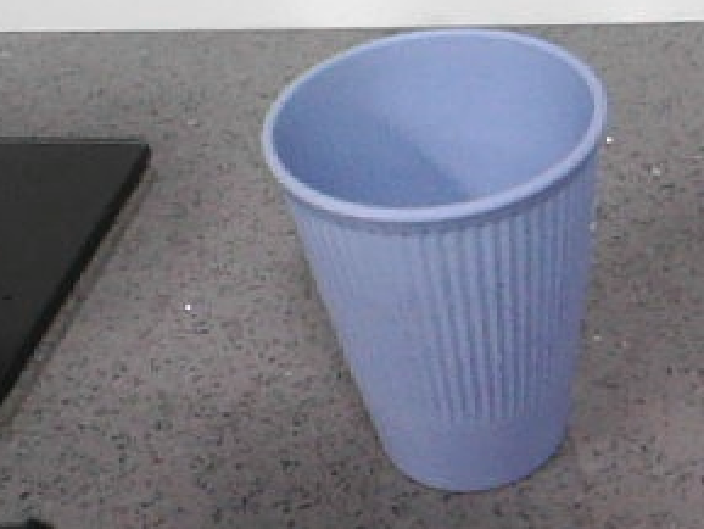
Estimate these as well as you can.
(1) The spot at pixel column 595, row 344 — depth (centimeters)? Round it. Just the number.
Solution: 37
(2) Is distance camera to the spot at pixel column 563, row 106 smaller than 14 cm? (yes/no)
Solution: no
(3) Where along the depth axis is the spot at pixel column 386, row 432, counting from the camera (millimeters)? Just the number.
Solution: 326
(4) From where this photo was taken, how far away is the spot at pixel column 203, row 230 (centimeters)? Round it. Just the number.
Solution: 45
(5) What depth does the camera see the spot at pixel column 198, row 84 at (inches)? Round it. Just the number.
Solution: 21
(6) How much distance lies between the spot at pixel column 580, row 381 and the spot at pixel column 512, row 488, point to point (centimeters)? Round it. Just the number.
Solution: 5
